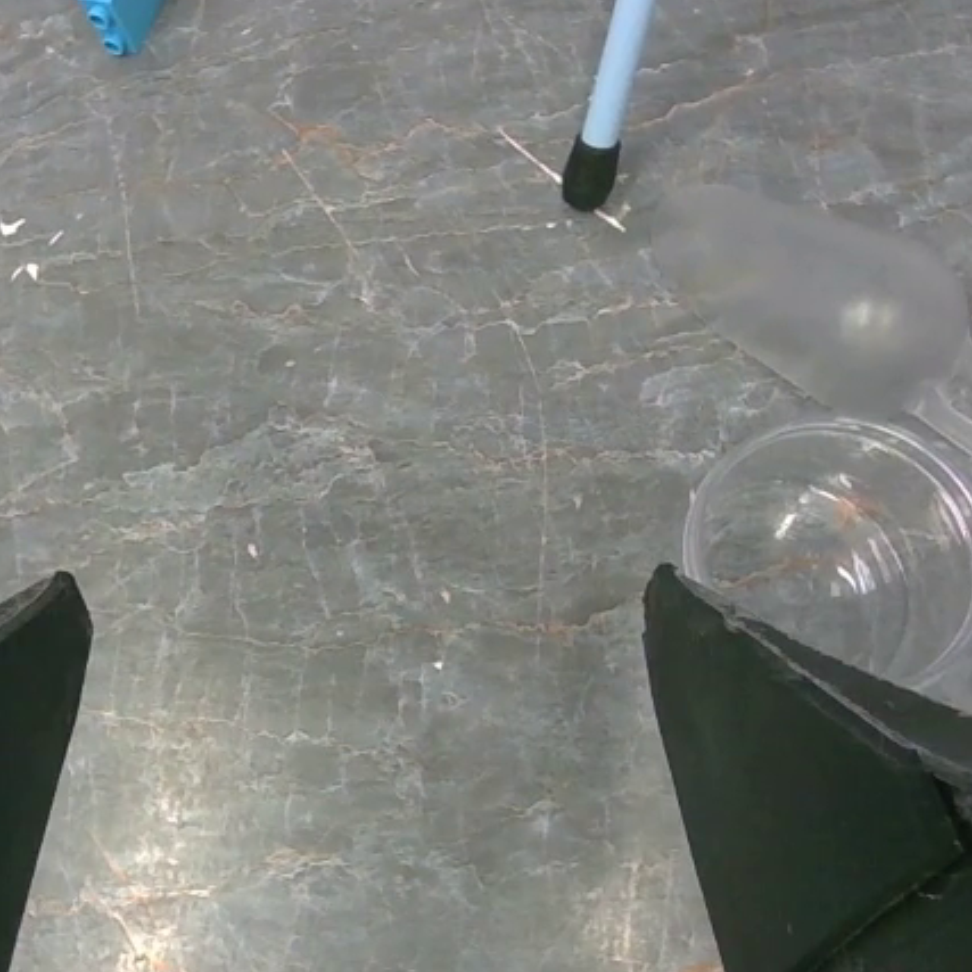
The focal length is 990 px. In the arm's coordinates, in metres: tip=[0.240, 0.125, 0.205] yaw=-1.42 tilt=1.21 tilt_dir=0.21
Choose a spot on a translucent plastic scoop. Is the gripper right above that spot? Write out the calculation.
Translucent plastic scoop: pixel (829, 299)
Where the gripper would land: (457, 715)
Offset right in the picture ~ 0.133 m
Offset up in the picture ~ 0.138 m
Picture right, in the arm's axes = (cos(yaw), sin(yaw)) = (cos(-1.42), sin(-1.42)) = (0.150, -0.989)
Picture up, in the arm's axes = (-sin(yaw), cos(yaw)) = (0.989, 0.150)
Move = offset right * picture right + offset up * picture up = 0.133 * (0.150, -0.989) + 0.138 * (0.989, 0.150) = (0.156, -0.111) m
Goal = tip + move = (0.240, 0.125) + (0.156, -0.111) = (0.396, 0.014) m
Distance to move = sqrt(0.156**2 + (-0.111)**2) = 0.191 m
Lined up (within 0.02 m)? 0.191 >= 0.02, so no
